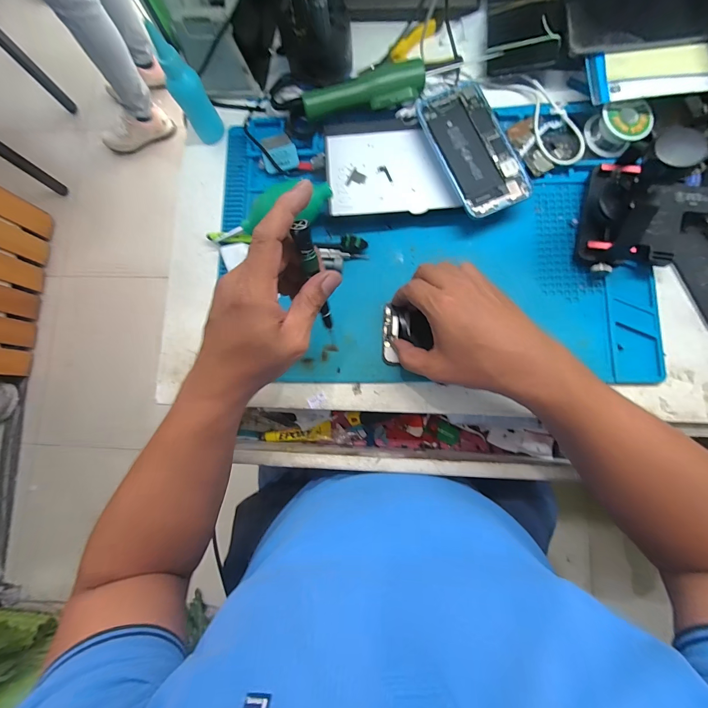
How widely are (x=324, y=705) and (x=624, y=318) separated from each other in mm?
411

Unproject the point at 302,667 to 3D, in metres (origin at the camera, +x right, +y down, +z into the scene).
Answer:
(-0.028, 0.173, 0.183)

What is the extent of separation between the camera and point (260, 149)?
1.296ft

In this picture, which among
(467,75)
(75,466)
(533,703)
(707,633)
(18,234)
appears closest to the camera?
(533,703)

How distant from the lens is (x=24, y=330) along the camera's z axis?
45.89 inches

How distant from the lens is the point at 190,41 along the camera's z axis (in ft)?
1.182

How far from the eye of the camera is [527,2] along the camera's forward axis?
0.391 m

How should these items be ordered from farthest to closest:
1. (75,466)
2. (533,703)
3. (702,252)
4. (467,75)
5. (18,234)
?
(75,466)
(18,234)
(467,75)
(702,252)
(533,703)

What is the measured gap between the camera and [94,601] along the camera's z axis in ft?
0.907

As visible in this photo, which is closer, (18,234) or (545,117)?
(545,117)

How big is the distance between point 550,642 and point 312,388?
270mm

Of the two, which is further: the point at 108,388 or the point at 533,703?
the point at 108,388

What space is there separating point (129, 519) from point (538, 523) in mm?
499

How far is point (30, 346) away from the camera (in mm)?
1191

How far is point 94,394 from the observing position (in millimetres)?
1361

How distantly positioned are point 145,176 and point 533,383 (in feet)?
5.402

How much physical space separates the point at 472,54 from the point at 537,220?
0.757 feet

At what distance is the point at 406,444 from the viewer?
450mm

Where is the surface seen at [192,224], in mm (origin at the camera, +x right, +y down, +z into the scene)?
(-193, -155, 396)

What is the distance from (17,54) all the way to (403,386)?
0.328 m

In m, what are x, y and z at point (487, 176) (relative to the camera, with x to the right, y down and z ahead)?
(0.142, -0.189, 0.352)

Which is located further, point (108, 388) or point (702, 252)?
point (108, 388)

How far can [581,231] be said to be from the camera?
1.181 feet
